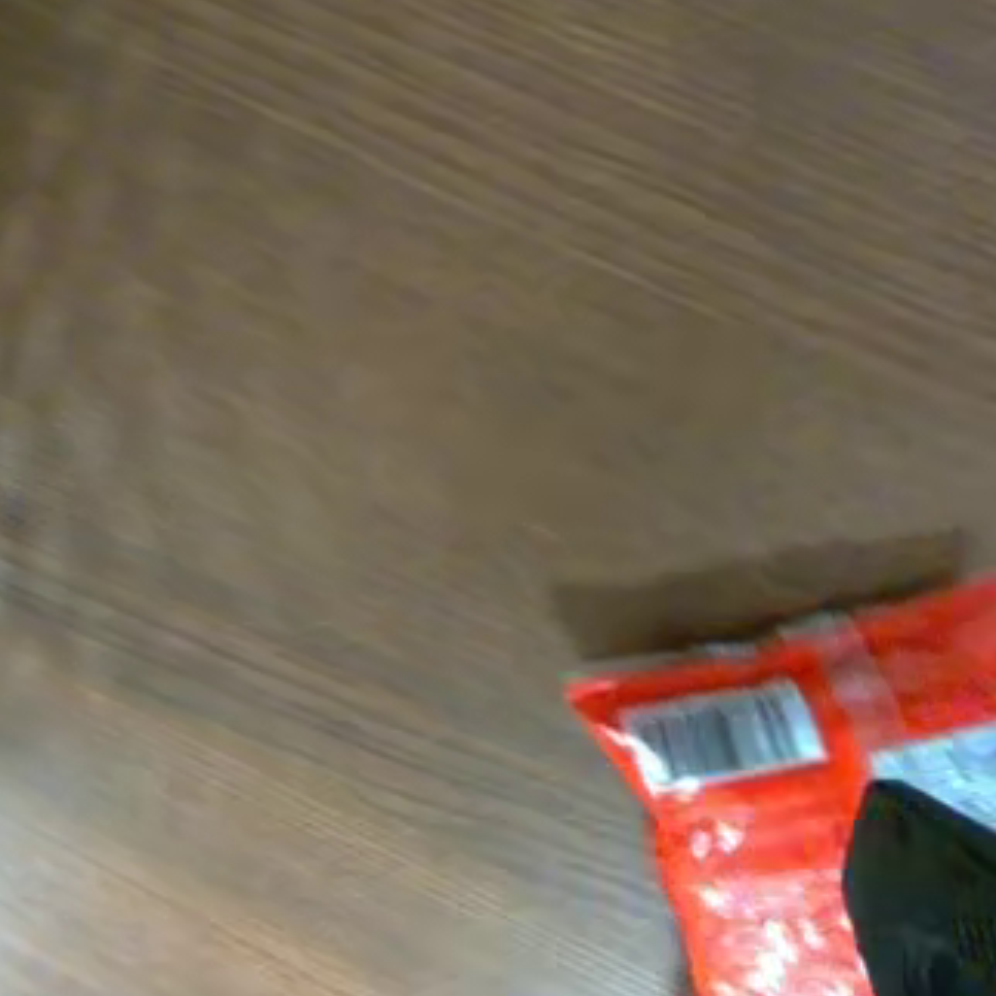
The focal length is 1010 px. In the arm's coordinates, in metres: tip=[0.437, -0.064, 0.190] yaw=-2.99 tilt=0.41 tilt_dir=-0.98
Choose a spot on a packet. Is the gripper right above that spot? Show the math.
Packet: pixel (747, 731)
Where the gripper would land: (482, 548)
Offset right in the picture ≈ 0.069 m
Offset up in the picture ≈ -0.040 m
Picture right, in the arm's axes = (cos(yaw), sin(yaw)) = (cos(-2.99), sin(-2.99)) = (-0.989, -0.151)
Picture up, in the arm's axes = (-sin(yaw), cos(yaw)) = (0.151, -0.989)
Move = offset right * picture right + offset up * picture up = 0.069 * (-0.989, -0.151) + (-0.040) * (0.151, -0.989) = (-0.074, 0.029) m
Target = tip + move = (0.437, -0.064) + (-0.074, 0.029) = (0.363, -0.035) m
Length of the move = sqrt((-0.074)^2 + 0.029^2) = 0.079 m
Lined up (within 0.02 m)? 0.079 >= 0.02, so no
